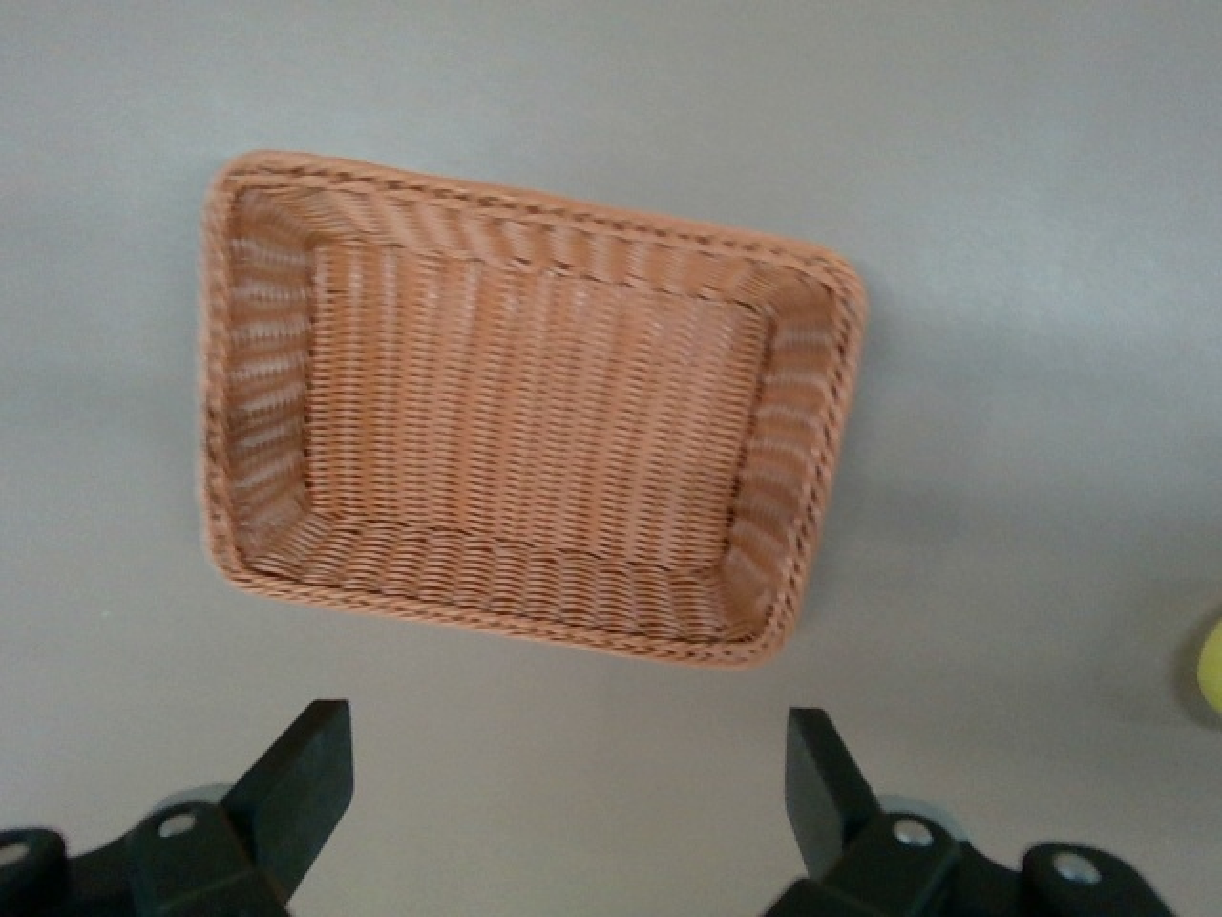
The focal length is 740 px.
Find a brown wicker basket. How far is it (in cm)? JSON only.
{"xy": [516, 411], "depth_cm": 45.8}
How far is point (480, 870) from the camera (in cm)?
55.5
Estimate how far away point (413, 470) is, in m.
0.468
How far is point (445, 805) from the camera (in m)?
0.540
